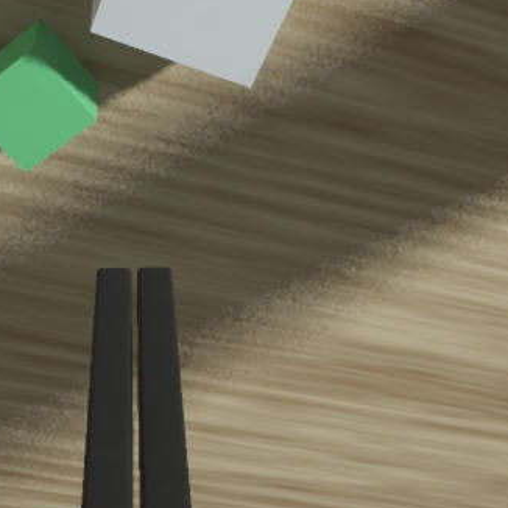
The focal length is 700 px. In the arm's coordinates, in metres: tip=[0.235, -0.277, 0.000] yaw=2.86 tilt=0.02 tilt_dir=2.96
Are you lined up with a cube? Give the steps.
Cube: at (31, 97)
Where the gripper would land: (125, 85)
Gap right in the image ≈ -0.022 m
Gap up in the image ≈ 0.007 m
Image right, in the arm's axes = (cos(yaw), sin(yaw)) = (cos(2.86), sin(2.86)) = (-0.961, 0.278)
Image up, in the arm's axes = (-sin(yaw), cos(yaw)) = (-0.278, -0.961)
Move = gap right * image right + gap up * image up = -0.022 * (-0.961, 0.278) + 0.007 * (-0.278, -0.961) = (0.019, -0.013) m
New position = tip + move = (0.235, -0.277) + (0.019, -0.013) = (0.254, -0.290) m
Length of the move = sqrt(0.019^2 + (-0.013)^2) = 0.023 m
Lined up (within 0.02 m)? 0.023 >= 0.02, so no
